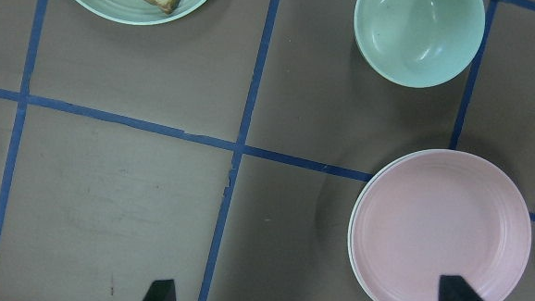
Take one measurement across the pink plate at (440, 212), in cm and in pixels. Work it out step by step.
Real size ≈ 20.4 cm
Edges: (351, 261), (526, 208)
Apparent size = sqrt((526 - 351)^2 + (261 - 208)^2) = 183 px
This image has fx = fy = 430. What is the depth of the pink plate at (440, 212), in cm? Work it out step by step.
Depth = focal length * real size / apparent size = 430 * 20.4 / 183 = 47.9 cm
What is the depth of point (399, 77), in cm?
45.1
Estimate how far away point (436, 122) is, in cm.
49.7
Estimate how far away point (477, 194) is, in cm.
49.6
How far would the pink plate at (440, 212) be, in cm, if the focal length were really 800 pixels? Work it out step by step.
Depth = focal length * real size / apparent size = 800 * 20.4 / 183 = 89.2 cm
